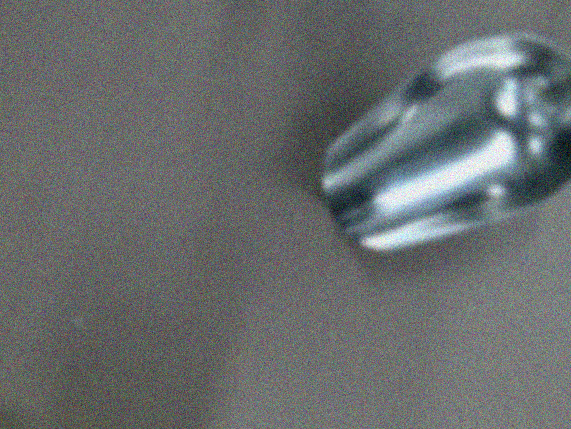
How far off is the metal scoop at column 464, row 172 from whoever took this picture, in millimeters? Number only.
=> 326
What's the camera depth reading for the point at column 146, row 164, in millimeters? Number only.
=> 336
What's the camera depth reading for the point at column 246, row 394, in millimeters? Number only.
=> 322
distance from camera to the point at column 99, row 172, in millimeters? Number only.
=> 335
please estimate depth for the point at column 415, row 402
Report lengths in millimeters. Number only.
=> 324
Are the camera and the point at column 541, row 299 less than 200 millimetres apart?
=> no
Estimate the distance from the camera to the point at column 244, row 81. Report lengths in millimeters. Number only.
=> 345
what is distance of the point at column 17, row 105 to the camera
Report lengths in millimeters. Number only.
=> 338
